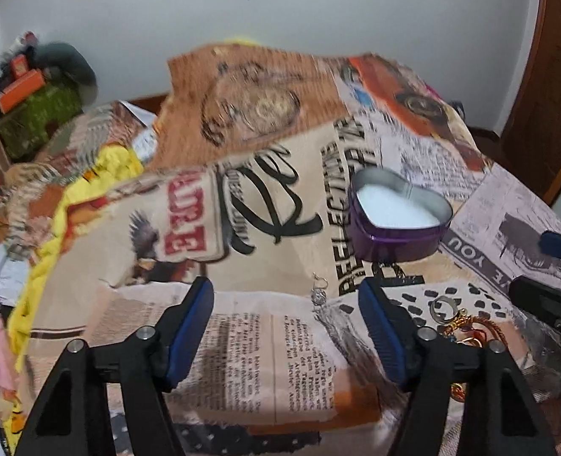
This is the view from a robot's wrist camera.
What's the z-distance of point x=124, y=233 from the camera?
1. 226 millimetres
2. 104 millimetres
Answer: 1.
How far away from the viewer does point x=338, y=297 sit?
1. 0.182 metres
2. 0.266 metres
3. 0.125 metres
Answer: 1.
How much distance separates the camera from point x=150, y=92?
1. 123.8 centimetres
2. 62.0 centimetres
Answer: 1.
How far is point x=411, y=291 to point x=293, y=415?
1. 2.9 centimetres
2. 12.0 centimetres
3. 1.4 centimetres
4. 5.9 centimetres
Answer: 2.
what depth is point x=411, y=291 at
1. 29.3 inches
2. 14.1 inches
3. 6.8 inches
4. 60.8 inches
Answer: 3.
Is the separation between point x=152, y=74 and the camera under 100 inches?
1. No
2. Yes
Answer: 2.
